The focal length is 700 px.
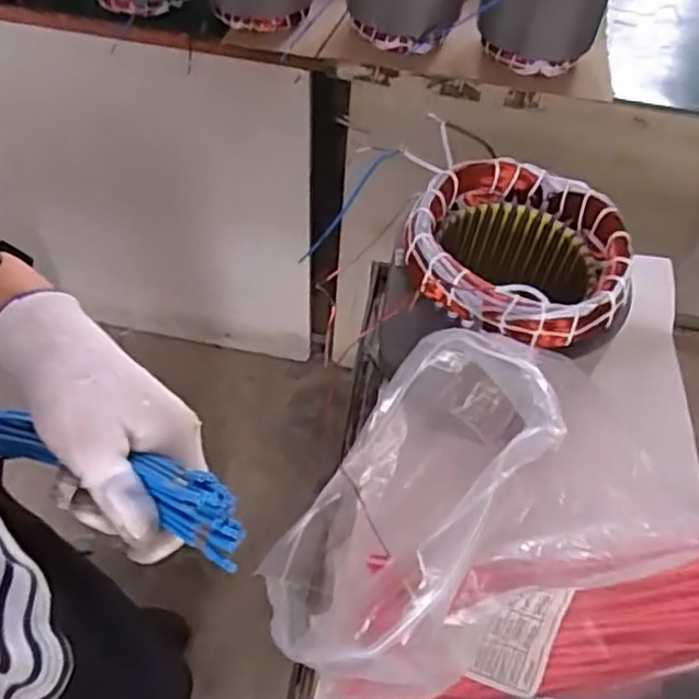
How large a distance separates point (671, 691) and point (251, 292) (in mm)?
1113

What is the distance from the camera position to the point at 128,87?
105.0 cm

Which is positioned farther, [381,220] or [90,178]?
[90,178]

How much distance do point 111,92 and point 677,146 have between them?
2.799 feet

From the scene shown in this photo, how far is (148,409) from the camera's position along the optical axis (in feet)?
1.08

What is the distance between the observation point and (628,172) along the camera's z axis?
1092 mm

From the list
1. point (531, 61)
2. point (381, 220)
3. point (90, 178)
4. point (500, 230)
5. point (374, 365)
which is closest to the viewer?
point (500, 230)

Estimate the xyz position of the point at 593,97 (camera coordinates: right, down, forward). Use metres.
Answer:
(0.334, -0.347, 0.934)

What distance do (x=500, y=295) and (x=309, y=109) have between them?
27.11 inches

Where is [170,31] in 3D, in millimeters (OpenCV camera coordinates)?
(-246, -438, 937)

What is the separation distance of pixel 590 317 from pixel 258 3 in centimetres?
70.8

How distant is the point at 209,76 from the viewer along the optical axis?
3.226 ft

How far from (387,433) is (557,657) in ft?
0.53

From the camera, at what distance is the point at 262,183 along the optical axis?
1.17m

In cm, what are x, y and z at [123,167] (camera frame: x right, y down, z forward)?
(-40.1, -32.4, 122.5)

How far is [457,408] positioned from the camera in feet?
1.42

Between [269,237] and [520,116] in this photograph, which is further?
[269,237]

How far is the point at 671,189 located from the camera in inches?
43.57

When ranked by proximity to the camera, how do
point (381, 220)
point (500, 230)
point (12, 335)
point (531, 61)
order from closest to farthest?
1. point (12, 335)
2. point (500, 230)
3. point (531, 61)
4. point (381, 220)

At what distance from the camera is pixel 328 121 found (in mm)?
1029

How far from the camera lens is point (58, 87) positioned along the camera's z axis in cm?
109.9

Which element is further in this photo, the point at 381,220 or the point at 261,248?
the point at 261,248

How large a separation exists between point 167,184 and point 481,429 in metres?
0.96
